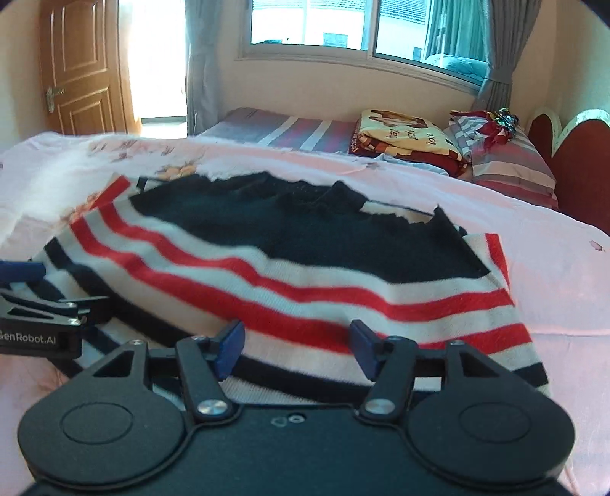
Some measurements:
far object the spot at pixel (273, 80) vs the spot at pixel (524, 404): the spot at pixel (273, 80)
extra camera distance the spot at pixel (248, 90) compared to the spot at pixel (351, 303): 144.2 centimeters
lens-to-spot at pixel (476, 286) distance: 19.5 centimeters
point-to-point distance the spot at pixel (278, 442)–the spot at pixel (406, 384): 3.7 centimeters
the spot at pixel (278, 442) camera distance: 4.7 centimeters
the spot at pixel (406, 384) depth from viewpoint: 6.5 centimeters
